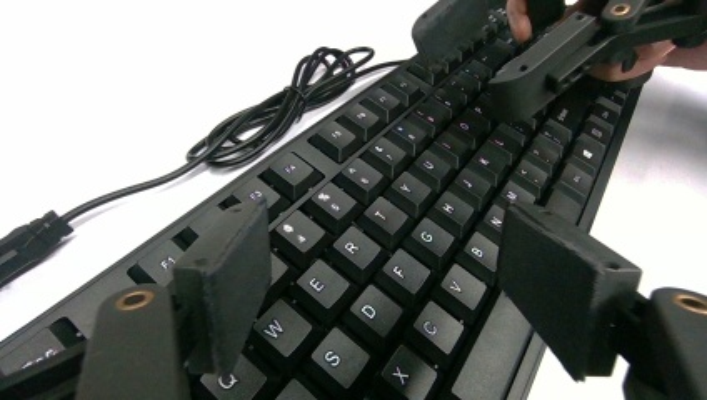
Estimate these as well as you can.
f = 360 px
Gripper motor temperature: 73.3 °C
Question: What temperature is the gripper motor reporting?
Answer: 73.3 °C

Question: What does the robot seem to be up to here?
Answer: Handling a computer keyboard

Question: Please report how much more distance separates the camera from the surface at (x=634, y=130) than from the surface at (x=150, y=157). Use inches. Reply in plain English.
Answer: The surface at (x=634, y=130) sits 3.0 inches further back.

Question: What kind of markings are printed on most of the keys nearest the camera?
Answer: Letters

Question: Is the letter keys at pixel (x=359, y=250) more than 2.7 inches from where the picture was taken? Yes or no?
Answer: Yes

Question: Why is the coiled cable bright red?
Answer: The coiled cable is actually black, not red.

Question: What distance is the surface at (x=85, y=269) from the camera at? Use inches. Reply in plain English.
Answer: About 5.1 inches.

